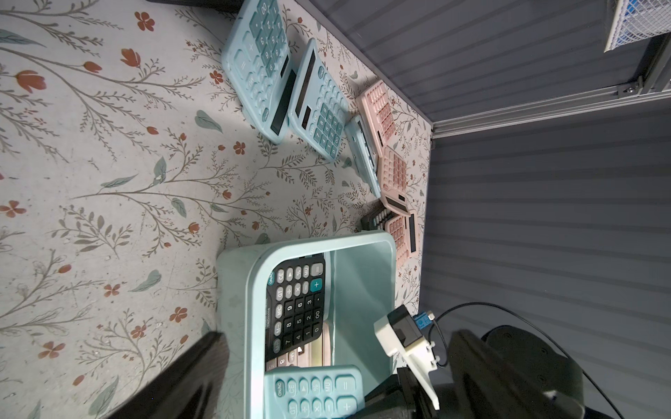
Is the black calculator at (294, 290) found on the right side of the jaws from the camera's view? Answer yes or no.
no

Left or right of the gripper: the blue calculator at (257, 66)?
left

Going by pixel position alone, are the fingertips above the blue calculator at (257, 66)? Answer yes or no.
no

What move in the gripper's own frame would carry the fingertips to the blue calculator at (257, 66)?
0.085 metres left; 0.103 metres up; 0.237 metres forward

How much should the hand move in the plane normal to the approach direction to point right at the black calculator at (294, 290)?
0.054 metres left; 0.148 metres down

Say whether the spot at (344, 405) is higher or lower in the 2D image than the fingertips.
lower

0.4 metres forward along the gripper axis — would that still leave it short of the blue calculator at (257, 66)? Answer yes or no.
no

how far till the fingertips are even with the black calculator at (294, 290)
0.176 metres

